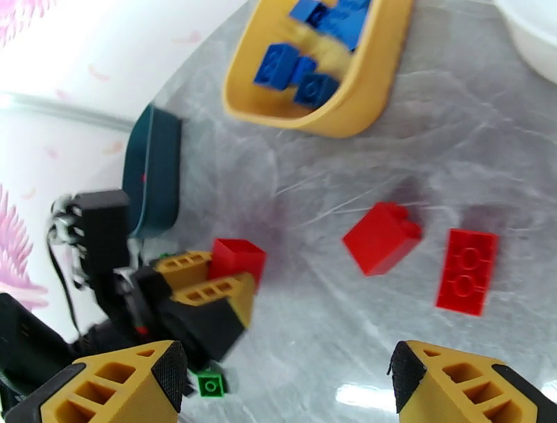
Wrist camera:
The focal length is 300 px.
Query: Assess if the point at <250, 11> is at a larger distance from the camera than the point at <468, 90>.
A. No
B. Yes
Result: B
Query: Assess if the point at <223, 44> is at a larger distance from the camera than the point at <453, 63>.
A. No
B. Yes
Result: B
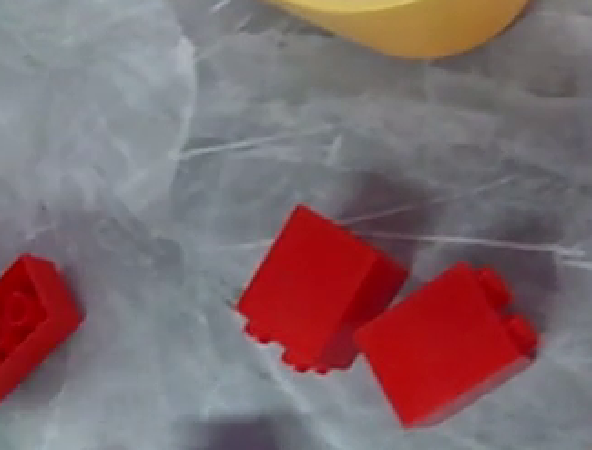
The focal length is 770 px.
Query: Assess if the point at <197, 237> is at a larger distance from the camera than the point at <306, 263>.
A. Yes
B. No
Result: A
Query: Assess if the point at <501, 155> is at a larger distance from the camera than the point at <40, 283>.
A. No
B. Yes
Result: A
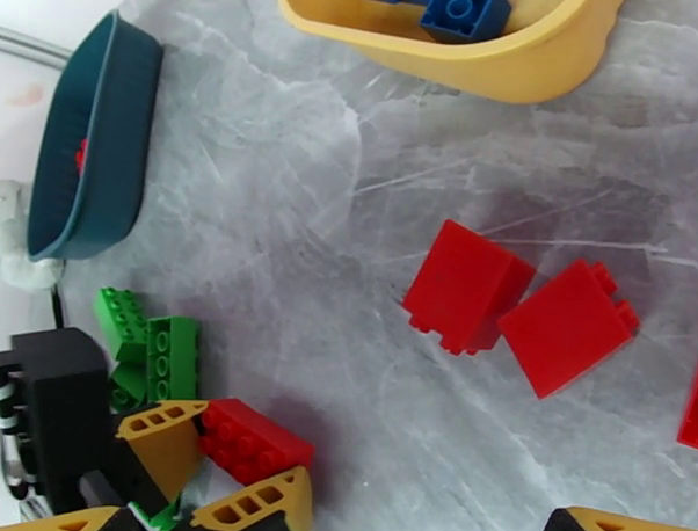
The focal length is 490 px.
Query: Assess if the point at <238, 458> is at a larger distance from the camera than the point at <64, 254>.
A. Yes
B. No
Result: B
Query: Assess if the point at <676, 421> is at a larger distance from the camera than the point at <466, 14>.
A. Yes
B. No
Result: B
